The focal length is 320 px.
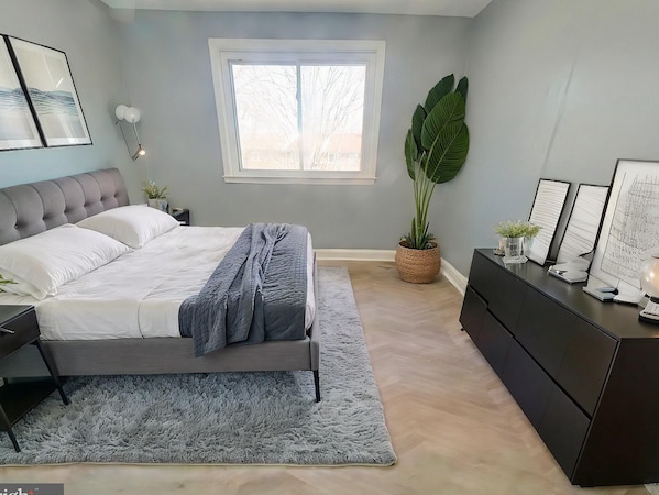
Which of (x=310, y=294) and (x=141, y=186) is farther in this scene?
(x=141, y=186)

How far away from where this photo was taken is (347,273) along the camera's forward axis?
3.44 m

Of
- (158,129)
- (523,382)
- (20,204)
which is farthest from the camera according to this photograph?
(158,129)

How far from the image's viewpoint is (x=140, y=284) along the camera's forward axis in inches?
72.6

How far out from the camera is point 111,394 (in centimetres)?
178

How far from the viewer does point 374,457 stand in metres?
1.45

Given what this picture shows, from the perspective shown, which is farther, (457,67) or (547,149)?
(457,67)

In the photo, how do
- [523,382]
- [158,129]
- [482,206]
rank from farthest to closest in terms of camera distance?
[158,129]
[482,206]
[523,382]

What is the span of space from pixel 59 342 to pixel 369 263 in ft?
9.30

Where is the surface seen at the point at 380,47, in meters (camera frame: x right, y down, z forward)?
(0.50, -1.96, 3.17)

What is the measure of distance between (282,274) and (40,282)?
48.7 inches

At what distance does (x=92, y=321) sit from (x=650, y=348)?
94.5 inches

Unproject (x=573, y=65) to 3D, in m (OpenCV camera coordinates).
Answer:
(1.40, -1.04, 1.84)

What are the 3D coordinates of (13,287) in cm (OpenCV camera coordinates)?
(-164, 21, 168)

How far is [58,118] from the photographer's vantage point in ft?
7.92

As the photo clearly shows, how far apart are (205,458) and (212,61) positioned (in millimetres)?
3338

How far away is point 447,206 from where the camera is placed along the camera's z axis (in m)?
3.49

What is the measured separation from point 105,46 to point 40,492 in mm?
3395

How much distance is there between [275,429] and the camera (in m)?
1.59

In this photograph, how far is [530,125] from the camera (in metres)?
2.21

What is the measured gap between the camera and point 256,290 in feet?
5.59

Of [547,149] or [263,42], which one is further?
[263,42]

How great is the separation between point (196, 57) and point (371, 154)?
78.4 inches
